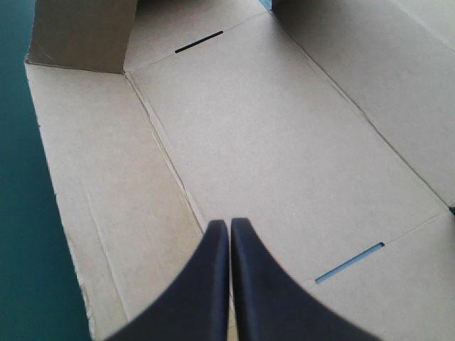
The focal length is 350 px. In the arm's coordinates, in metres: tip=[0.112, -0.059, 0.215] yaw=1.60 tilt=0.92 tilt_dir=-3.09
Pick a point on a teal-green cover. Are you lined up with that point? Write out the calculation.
Teal-green cover: pixel (21, 214)
Spot straight below the gripper: (237, 313)
Gap right in the image ~ -0.178 m
Gap up in the image ~ 0.081 m
Image right, in the arm's axes = (cos(yaw), sin(yaw)) = (cos(1.60), sin(1.60)) = (-0.029, 1.000)
Image up, in the arm's axes = (-sin(yaw), cos(yaw)) = (-1.000, -0.029)
Move = gap right * image right + gap up * image up = -0.178 * (-0.029, 1.000) + 0.081 * (-1.000, -0.029) = (-0.076, -0.180) m
New position = tip + move = (0.112, -0.059) + (-0.076, -0.180) = (0.036, -0.239) m
Distance to move = sqrt((-0.076)**2 + (-0.180)**2) = 0.195 m
Lined up (within 0.02 m)? 0.195 >= 0.02, so no
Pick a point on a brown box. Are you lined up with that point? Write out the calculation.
Brown box: pixel (284, 142)
Spot straight below the gripper: (237, 313)
Gap right in the image ~ 0.050 m
Gap up in the image ~ 0.144 m
Image right, in the arm's axes = (cos(yaw), sin(yaw)) = (cos(1.60), sin(1.60)) = (-0.029, 1.000)
Image up, in the arm's axes = (-sin(yaw), cos(yaw)) = (-1.000, -0.029)
Move = gap right * image right + gap up * image up = 0.050 * (-0.029, 1.000) + 0.144 * (-1.000, -0.029) = (-0.145, 0.046) m
New position = tip + move = (0.112, -0.059) + (-0.145, 0.046) = (-0.033, -0.013) m
Distance to move = sqrt((-0.145)**2 + 0.046**2) = 0.152 m
Lined up (within 0.02 m)? 0.152 >= 0.02, so no
